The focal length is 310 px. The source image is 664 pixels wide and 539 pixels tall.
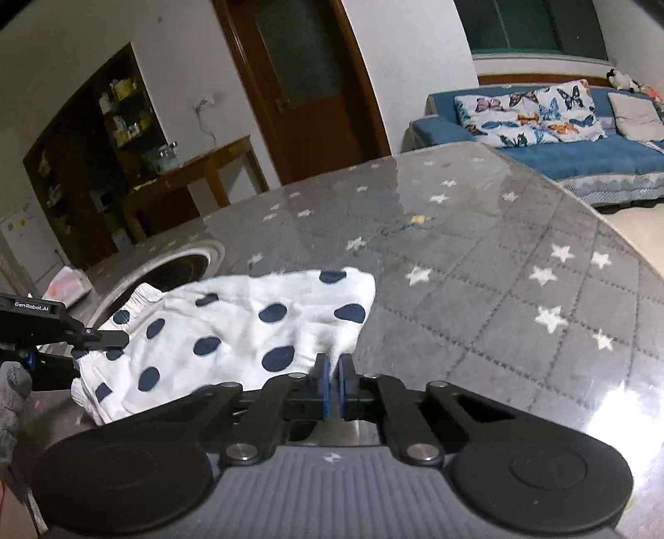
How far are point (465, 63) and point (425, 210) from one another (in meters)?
2.07

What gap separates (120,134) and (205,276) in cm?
282.5

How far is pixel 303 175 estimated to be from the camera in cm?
233.2

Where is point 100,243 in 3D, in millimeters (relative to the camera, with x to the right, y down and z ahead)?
(-2710, -510, 2852)

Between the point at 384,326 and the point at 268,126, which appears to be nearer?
the point at 384,326

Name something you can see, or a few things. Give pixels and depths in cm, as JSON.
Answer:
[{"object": "wooden door", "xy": [303, 83], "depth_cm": 195.9}, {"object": "grey star-quilted table", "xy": [477, 265], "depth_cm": 22.5}, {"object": "side table", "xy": [195, 174], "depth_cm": 146.8}]

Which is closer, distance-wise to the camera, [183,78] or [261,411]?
[261,411]

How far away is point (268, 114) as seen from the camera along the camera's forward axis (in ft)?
6.45

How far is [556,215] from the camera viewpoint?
0.24 m

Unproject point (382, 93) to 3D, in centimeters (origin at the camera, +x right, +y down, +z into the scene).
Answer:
(35.2, -131.4, 177.6)

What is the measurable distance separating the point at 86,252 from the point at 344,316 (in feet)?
13.31

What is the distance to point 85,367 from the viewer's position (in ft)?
0.60

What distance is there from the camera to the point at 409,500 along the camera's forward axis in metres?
0.04

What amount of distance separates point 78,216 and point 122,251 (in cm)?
310.1

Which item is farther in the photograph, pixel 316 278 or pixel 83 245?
pixel 83 245

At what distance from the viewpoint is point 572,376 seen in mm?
123

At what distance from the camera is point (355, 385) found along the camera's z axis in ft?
0.32

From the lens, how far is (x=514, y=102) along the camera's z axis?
1.47 m
